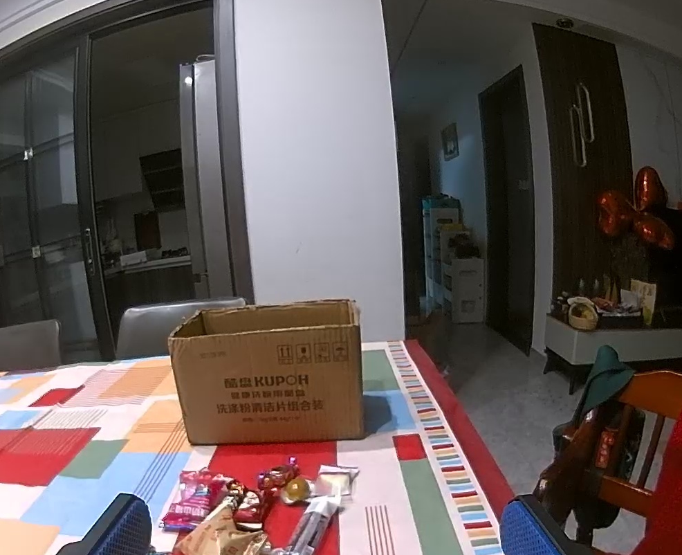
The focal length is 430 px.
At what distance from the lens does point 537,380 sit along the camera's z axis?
2.430 m

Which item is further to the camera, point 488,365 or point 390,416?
point 488,365

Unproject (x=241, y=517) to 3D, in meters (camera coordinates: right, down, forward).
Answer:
(-0.094, 0.220, 0.344)

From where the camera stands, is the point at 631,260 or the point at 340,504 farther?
the point at 631,260

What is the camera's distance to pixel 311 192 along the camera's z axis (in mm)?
1648

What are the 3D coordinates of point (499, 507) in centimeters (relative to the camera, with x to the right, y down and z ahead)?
(16.0, 21.8, 35.4)

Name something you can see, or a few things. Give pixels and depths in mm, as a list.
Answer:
- snacks (251, 520): 344 mm
- open cardboard box (268, 378): 493 mm

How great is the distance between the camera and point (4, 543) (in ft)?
0.929

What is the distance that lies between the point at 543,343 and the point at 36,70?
11.372 feet

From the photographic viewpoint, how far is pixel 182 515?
0.347m

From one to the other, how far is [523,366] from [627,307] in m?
0.835

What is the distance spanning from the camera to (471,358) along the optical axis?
290.6cm

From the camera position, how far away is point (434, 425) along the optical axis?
536mm

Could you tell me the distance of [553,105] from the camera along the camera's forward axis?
2.331 m

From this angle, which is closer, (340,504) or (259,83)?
(340,504)

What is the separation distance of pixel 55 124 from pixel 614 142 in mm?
3226

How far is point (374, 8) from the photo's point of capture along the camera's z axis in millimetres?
1539

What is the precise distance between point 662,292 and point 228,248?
2768mm
